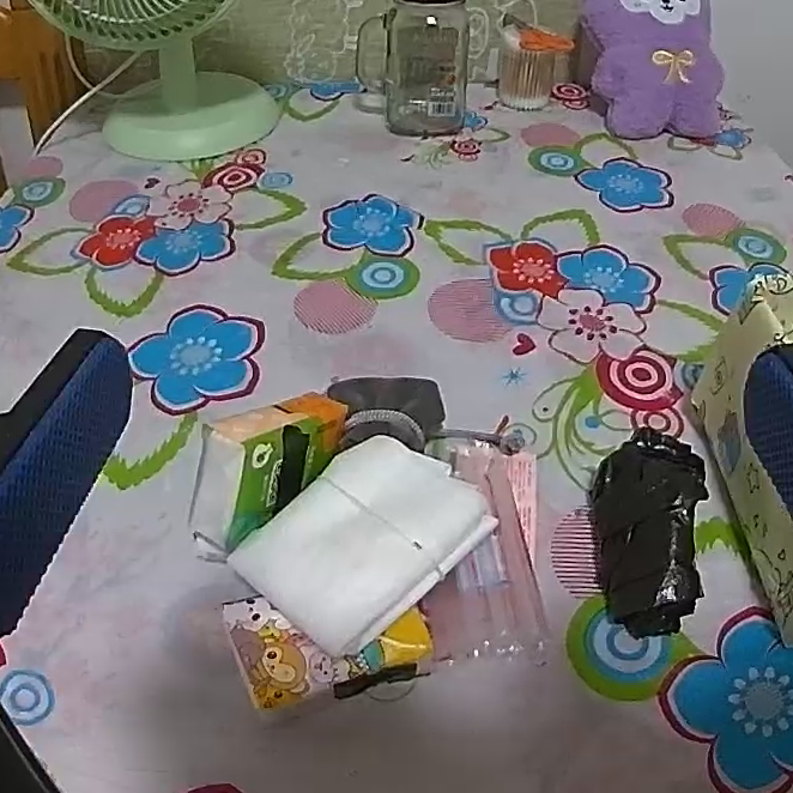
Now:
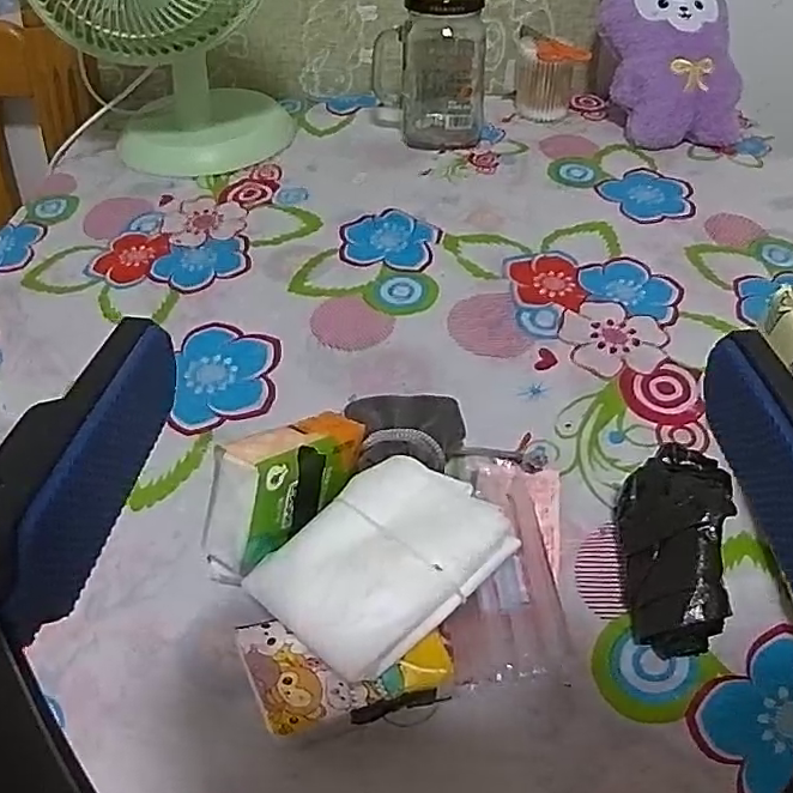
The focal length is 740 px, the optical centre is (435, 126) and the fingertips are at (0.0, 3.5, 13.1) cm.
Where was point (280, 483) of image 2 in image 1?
[265, 462]
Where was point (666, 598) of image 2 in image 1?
[640, 579]
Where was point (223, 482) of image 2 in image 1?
[209, 460]
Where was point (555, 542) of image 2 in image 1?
[531, 523]
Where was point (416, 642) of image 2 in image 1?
[396, 619]
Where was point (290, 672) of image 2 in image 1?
[275, 647]
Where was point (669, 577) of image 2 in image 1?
[642, 560]
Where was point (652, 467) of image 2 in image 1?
[626, 452]
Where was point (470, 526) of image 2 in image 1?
[449, 506]
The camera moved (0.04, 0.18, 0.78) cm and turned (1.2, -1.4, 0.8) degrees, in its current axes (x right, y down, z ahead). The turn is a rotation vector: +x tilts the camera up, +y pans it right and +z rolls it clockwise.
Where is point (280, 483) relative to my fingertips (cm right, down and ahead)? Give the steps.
Match in image 1: (265, 462)
Lens distortion: too large to triangulate
Estimated depth ≈ 25.8 cm
Right of the camera ≈ -6.0 cm
Down from the camera ≈ 13.8 cm
From the fingertips = (right, down, depth) − fingertips = (-6.0, 13.8, 25.8) − (0.0, 3.5, 13.1) = (-6.0, 10.3, 12.7) cm
Would the fingertips close on that exact spot? no
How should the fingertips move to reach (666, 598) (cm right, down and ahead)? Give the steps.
Match in image 1: (640, 579)
Lens distortion: too large to triangulate
Estimated depth ≈ 24.6 cm
Right of the camera ≈ 9.4 cm
Down from the camera ≈ 19.2 cm
From the fingertips = (right, down, depth) − fingertips = (9.4, 19.2, 24.6) − (0.0, 3.5, 13.1) = (9.4, 15.7, 11.5) cm
Would the fingertips close on that exact spot? no
